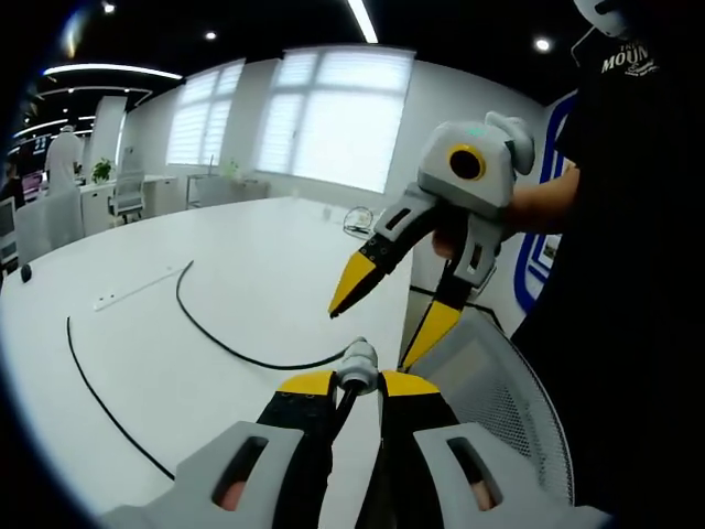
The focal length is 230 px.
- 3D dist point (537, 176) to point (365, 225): 2.06 meters
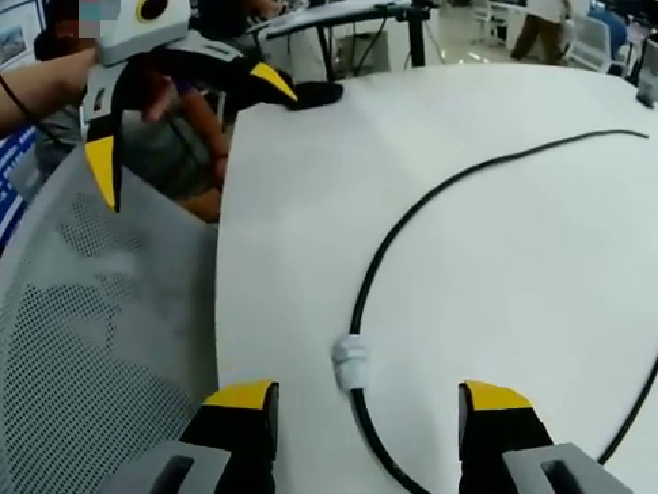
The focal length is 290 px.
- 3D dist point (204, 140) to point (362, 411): 0.73 meters
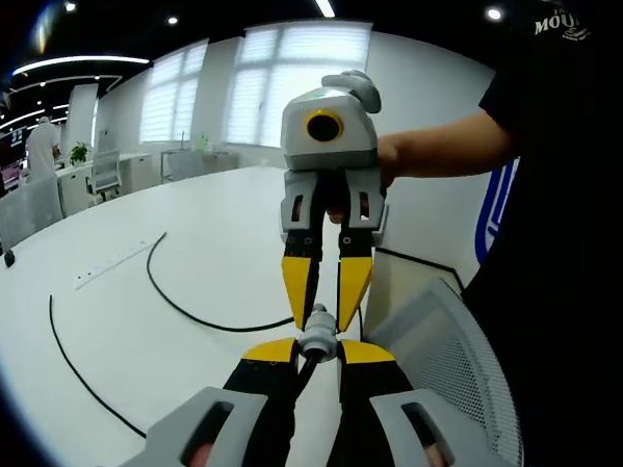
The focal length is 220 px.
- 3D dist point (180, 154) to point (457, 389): 1.99 meters
